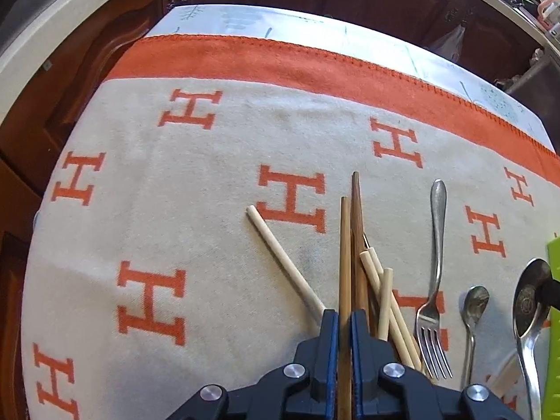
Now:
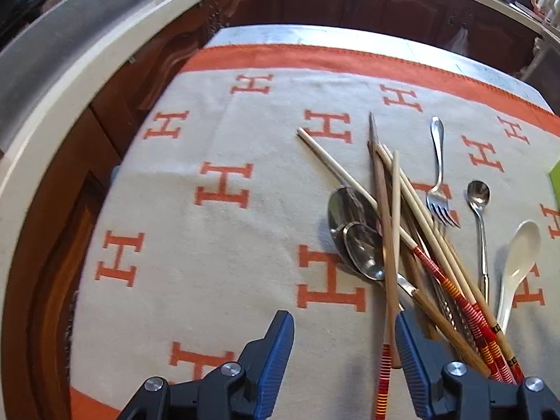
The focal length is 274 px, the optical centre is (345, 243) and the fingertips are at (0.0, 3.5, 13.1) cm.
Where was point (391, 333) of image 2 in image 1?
out of view
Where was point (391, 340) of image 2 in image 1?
out of view
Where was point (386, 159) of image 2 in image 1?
[373, 276]
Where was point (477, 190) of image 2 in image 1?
[476, 301]
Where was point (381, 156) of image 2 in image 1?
[367, 271]
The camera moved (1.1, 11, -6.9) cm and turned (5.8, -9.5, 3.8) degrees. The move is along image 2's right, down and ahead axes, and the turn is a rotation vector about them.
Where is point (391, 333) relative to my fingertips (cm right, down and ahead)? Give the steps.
Same point in image 1: out of view, so can't triangulate
Estimated depth ≈ 17.4 cm
Right of the camera ≈ 3.0 cm
Down from the camera ≈ 6.0 cm
From the fingertips = (right, down, depth) − fingertips = (3.0, 6.0, 17.4) − (0.0, 3.5, 13.1) = (3.0, 2.5, 4.3) cm
Between the fingers? no
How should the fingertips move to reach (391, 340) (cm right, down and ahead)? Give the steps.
Same point in image 1: out of view, so can't triangulate
Estimated depth ≈ 17.3 cm
Right of the camera ≈ 3.1 cm
Down from the camera ≈ 6.5 cm
From the fingertips = (right, down, depth) − fingertips = (3.1, 6.5, 17.3) − (0.0, 3.5, 13.1) = (3.1, 3.0, 4.2) cm
Between the fingers? no
